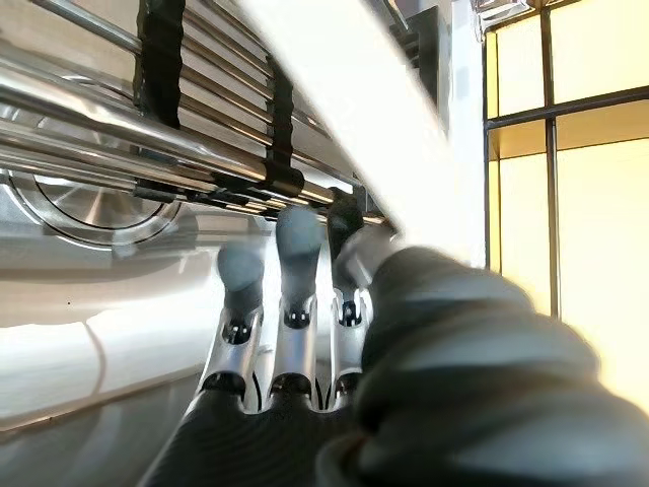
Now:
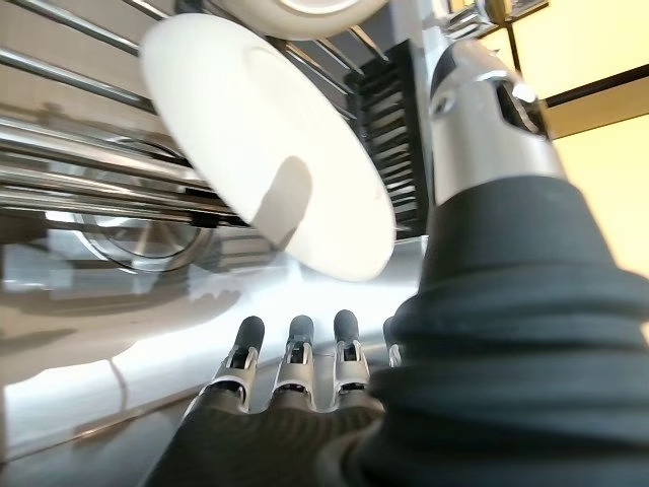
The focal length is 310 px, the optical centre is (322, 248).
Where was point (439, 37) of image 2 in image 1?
[469, 14]
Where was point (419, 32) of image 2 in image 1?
[448, 4]
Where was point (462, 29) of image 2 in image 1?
[495, 9]
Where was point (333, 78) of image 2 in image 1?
hidden
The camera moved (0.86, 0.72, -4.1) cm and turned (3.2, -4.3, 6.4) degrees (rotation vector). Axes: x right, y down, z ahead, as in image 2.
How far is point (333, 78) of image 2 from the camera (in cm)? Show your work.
Match in image 1: hidden, so can't triangulate
Depth by eye: about 34.1 cm
